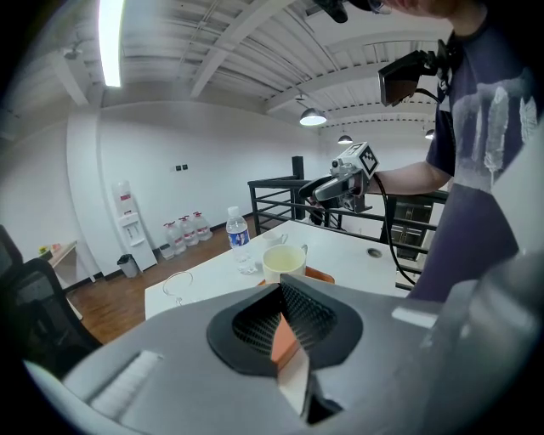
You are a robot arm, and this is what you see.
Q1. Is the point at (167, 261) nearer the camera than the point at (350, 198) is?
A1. Nope

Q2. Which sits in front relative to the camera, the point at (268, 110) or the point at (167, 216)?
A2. The point at (167, 216)

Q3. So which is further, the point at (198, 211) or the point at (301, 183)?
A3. The point at (198, 211)

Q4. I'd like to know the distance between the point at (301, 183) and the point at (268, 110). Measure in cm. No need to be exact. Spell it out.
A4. Two hundred ninety-four centimetres

